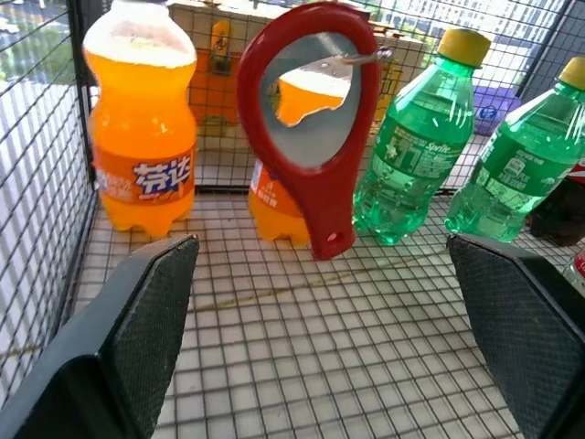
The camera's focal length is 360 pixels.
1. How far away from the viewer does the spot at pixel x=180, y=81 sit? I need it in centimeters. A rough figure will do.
20 cm
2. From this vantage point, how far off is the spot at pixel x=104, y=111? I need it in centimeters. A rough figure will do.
20 cm
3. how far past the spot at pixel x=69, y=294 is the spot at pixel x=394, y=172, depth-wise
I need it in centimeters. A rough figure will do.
7 cm
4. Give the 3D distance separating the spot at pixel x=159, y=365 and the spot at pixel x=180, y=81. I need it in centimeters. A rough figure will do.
17 cm
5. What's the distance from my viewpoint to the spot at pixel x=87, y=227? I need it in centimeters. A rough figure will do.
24 cm
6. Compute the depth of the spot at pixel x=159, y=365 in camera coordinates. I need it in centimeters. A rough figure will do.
7 cm
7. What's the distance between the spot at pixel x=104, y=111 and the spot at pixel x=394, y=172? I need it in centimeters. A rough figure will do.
19 cm
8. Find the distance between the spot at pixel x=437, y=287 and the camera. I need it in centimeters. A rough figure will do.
26 cm
